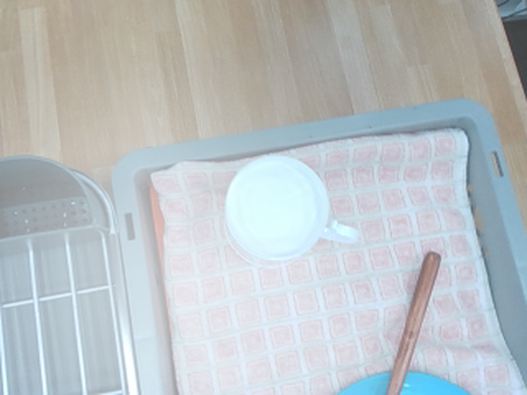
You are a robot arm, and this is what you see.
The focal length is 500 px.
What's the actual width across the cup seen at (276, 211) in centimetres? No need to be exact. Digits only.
7
